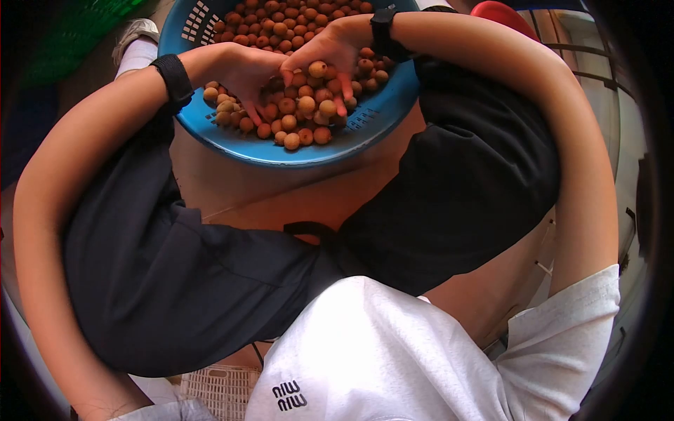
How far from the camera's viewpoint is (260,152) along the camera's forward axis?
26.6cm

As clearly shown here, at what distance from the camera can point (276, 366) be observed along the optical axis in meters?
0.136

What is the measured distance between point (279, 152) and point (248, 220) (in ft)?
0.652

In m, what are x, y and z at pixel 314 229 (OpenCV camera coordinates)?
(-0.017, 0.042, 0.432)

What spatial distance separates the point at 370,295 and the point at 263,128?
0.842 feet

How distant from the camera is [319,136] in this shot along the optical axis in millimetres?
275

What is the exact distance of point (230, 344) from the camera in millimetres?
126

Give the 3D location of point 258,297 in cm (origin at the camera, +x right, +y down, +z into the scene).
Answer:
(-5.9, 8.0, 17.8)

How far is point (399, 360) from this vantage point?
0.153 meters

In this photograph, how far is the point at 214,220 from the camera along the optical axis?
1.328 feet

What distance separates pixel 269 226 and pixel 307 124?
228 mm

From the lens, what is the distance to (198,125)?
23.3 cm

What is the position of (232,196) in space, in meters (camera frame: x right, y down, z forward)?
(-0.178, -0.023, 0.397)

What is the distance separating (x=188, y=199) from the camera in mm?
385

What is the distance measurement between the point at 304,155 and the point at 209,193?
0.234 meters

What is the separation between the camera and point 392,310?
17.6 centimetres
